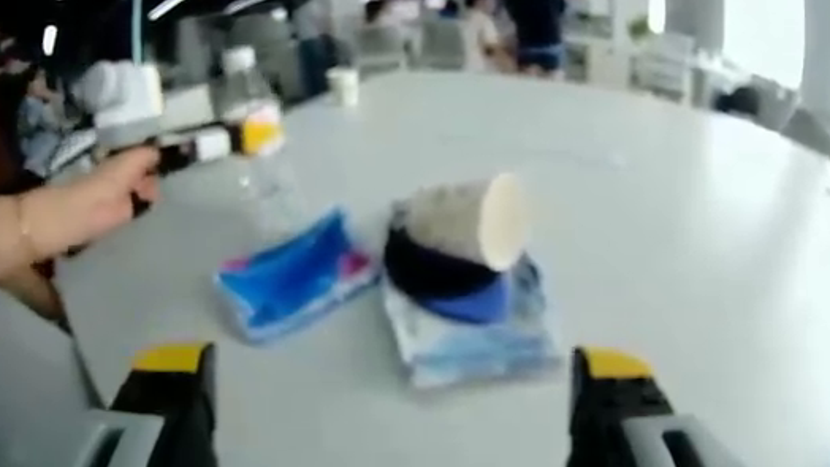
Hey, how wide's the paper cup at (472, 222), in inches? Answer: 2 inches
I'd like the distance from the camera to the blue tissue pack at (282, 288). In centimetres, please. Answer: 27 centimetres
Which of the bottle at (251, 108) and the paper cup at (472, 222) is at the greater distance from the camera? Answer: the bottle
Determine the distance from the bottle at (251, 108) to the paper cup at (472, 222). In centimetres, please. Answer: 24 centimetres
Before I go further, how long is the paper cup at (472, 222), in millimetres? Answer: 89 millimetres
